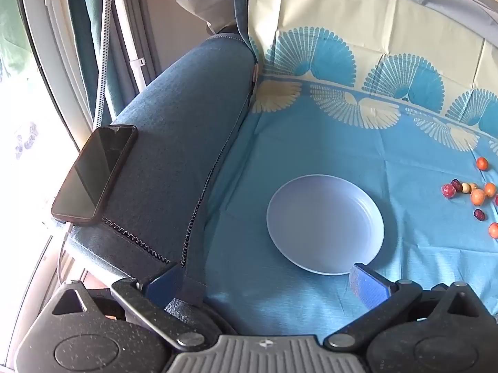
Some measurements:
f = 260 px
Between saying the phone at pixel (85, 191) is on the photo's right and saying it is on the photo's left, which is the mistake, the second or the first?
1. the second 2. the first
2
For someone facing the lens head-on, which arm, right or left, could reach the phone without crossing their body?
1. right 2. left
1
Which half of the picture would contain the plate at pixel (324, 223), right or left, after a flip that keeps the left and right edges where they are?
1. right 2. left
1
